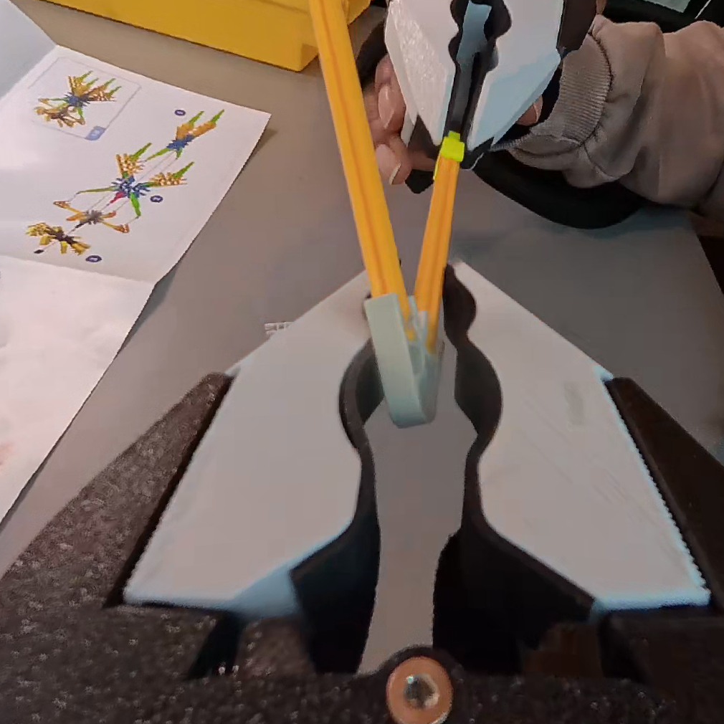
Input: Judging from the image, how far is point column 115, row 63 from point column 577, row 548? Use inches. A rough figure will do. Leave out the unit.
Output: 20
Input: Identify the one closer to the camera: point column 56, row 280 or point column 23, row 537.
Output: point column 23, row 537
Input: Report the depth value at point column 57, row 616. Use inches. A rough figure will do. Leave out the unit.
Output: 3
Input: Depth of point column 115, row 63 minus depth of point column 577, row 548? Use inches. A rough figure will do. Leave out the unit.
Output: 15
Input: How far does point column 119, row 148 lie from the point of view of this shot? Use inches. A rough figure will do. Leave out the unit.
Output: 14
